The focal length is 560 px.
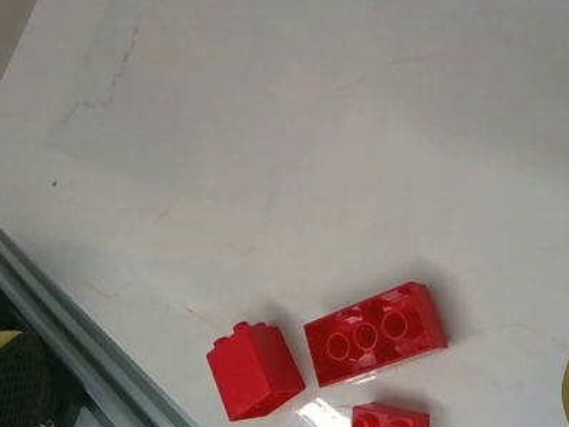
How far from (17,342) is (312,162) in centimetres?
25.9

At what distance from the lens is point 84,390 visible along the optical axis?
42.2 cm

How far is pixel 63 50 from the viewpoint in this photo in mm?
533

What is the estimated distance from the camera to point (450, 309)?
0.898ft

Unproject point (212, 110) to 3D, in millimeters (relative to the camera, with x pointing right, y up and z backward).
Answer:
(-51, 74, -396)

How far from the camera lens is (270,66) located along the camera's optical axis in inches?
14.62

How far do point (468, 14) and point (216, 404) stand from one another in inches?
10.55

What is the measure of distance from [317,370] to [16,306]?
1.049ft

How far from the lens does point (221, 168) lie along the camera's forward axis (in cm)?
38.0

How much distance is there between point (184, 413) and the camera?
0.364m

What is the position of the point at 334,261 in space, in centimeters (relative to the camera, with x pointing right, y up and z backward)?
(2.8, -2.6, -31.6)

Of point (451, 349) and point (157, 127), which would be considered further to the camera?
point (157, 127)

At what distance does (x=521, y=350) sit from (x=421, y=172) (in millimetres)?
98

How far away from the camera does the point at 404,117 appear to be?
30.6 cm

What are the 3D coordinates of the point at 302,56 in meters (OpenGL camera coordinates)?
(0.012, 0.103, -0.357)

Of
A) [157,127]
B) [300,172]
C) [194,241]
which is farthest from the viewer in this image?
[157,127]

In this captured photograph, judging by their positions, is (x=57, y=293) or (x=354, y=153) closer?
(x=354, y=153)

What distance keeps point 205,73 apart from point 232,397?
228mm

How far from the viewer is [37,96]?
54.4cm

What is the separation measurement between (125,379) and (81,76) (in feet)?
0.894

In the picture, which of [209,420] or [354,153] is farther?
[209,420]

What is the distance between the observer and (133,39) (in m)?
0.470

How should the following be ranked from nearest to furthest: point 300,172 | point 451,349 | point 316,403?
1. point 451,349
2. point 316,403
3. point 300,172
